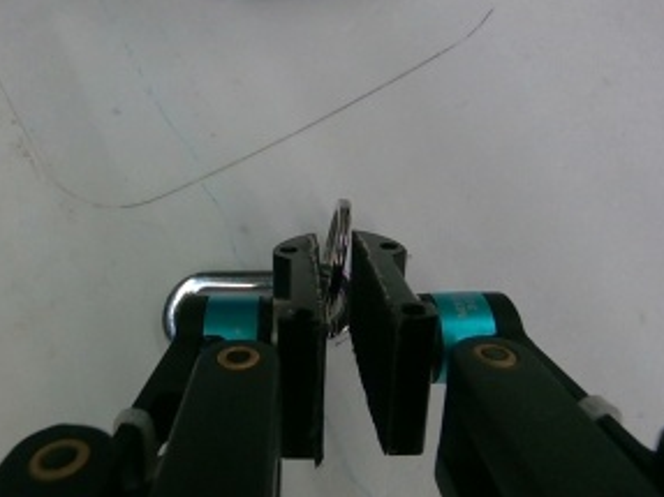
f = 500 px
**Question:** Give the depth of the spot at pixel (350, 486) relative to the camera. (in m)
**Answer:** About 0.117 m from the camera.

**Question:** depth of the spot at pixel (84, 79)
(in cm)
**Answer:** 13.3 cm from the camera.

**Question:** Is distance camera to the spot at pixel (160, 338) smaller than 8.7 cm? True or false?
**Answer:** False

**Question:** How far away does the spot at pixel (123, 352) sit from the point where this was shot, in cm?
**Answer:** Depth: 11.9 cm.

